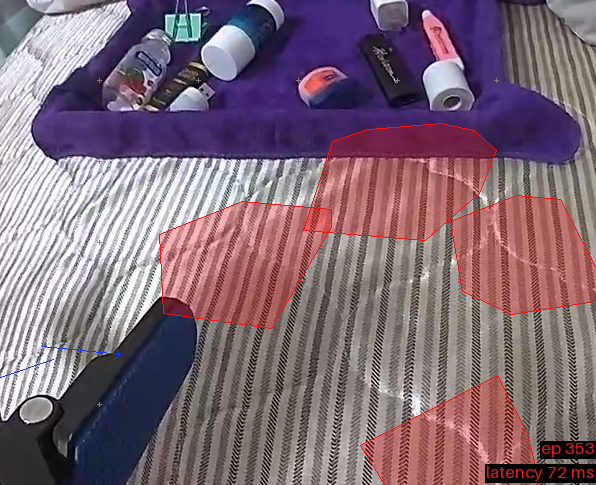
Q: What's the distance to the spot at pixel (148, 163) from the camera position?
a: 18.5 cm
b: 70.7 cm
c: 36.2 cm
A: c
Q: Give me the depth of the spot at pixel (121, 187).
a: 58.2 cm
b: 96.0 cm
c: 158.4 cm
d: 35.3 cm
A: d
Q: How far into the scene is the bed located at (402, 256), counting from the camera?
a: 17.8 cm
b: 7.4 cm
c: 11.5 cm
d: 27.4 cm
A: d
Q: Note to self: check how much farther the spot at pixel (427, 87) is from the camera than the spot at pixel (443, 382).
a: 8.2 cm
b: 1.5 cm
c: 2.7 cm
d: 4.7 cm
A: a
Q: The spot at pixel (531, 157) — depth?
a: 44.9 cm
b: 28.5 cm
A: b
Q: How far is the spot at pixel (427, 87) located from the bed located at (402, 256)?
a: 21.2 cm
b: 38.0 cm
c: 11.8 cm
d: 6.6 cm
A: c
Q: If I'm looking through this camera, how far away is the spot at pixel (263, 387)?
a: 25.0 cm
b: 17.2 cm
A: a
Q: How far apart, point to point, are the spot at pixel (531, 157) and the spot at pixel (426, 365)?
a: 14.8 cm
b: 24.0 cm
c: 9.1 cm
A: a
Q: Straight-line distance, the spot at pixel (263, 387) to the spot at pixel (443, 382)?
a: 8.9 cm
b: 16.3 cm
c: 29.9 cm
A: a
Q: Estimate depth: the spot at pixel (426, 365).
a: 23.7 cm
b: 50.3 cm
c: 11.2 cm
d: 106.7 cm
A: a
